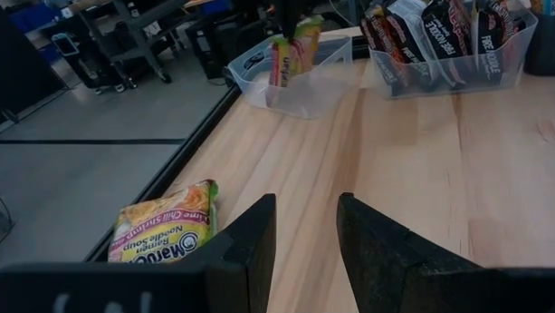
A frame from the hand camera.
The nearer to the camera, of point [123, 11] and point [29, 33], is point [123, 11].
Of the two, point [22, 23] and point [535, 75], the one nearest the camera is point [535, 75].
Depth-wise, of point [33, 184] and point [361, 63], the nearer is point [361, 63].
